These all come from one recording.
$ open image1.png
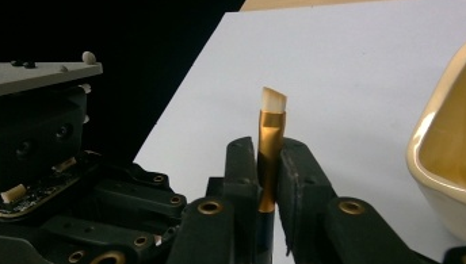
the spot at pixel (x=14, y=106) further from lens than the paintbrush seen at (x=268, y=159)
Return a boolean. true
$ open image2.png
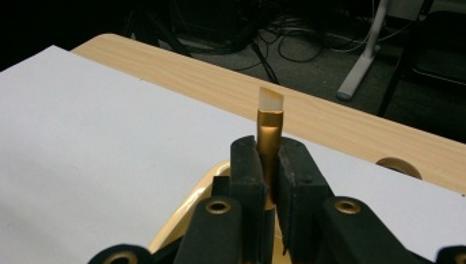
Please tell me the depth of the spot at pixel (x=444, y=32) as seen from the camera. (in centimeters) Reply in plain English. I'd estimate 89.0 cm.
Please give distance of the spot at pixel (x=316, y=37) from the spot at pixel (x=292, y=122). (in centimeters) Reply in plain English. That's roughly 156.7 cm.
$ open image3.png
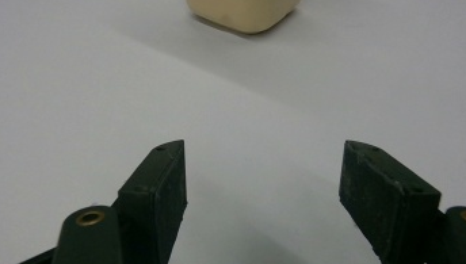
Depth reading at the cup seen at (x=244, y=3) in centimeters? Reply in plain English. Approximately 21.7 cm.
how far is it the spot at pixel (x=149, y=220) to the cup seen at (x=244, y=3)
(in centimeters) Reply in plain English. Just about 18.9 cm.
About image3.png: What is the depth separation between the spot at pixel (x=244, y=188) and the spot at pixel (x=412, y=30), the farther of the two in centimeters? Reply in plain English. The spot at pixel (x=412, y=30) sits 10.4 cm further back.
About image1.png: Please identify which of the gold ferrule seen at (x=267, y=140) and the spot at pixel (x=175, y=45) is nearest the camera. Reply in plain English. The nearer one is the gold ferrule seen at (x=267, y=140).
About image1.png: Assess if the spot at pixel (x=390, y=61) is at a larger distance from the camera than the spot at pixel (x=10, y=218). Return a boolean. true
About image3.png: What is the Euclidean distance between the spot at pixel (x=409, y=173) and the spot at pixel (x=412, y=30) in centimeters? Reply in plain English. roughly 22.7 cm
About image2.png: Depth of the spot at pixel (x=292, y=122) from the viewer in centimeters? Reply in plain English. Close to 37.6 cm.
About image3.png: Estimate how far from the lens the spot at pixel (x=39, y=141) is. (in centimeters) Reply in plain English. Close to 16.8 cm.
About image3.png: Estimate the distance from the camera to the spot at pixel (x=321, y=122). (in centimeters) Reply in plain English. It's 17.6 cm away.
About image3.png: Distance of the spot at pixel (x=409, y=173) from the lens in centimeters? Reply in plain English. Close to 7.5 cm.
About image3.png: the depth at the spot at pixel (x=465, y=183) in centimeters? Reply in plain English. I'd estimate 14.7 cm.
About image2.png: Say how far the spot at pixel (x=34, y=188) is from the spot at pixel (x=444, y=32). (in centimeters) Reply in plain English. About 109.6 cm.
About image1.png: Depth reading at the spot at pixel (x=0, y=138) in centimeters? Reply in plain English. 10.7 cm.
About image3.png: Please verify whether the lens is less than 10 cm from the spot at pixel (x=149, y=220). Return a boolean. true
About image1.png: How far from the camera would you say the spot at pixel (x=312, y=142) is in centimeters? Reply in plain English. Estimated at 30.2 cm.
